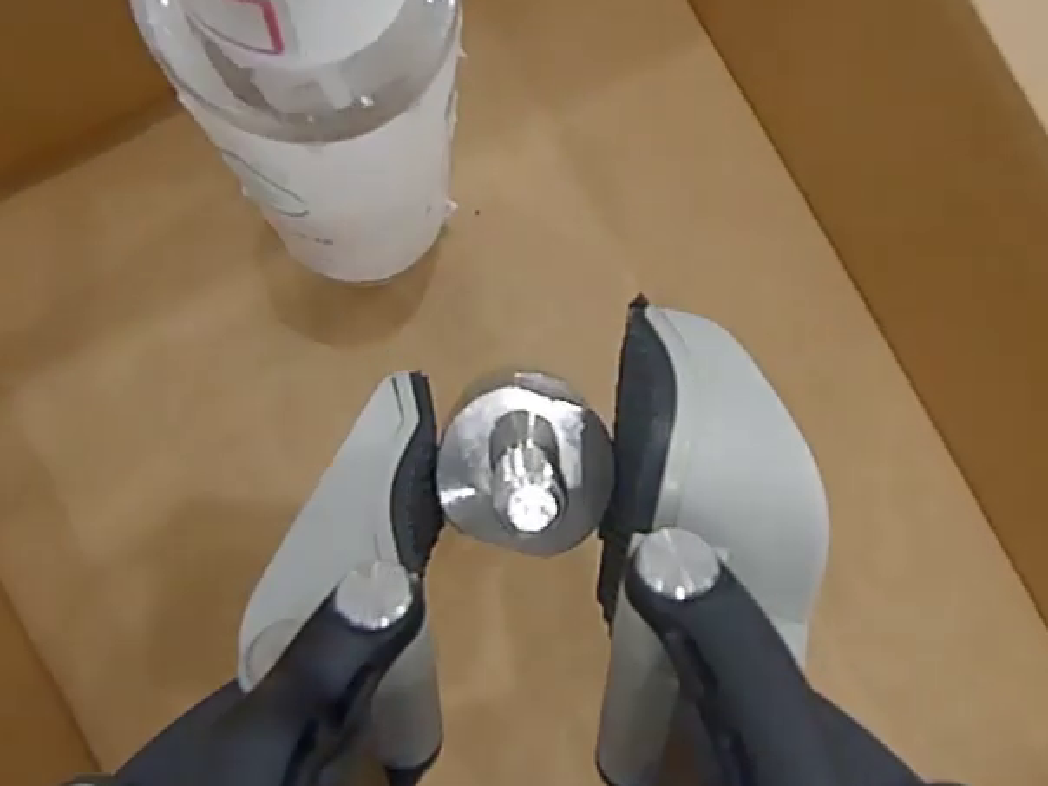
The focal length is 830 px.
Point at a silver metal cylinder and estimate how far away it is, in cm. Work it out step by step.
Pixel: (533, 490)
Endpoints: (445, 433), (609, 490)
Apparent span = √((609 − 445)² + (490 − 433)²) = 174 px
Actual span ≈ 2.3 cm
Depth = focal length × actual span ÷ apparent span = 830 × 2.3 ÷ 174 = 11.0 cm
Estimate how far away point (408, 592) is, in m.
0.088
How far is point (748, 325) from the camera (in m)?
0.201
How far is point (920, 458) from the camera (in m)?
0.203
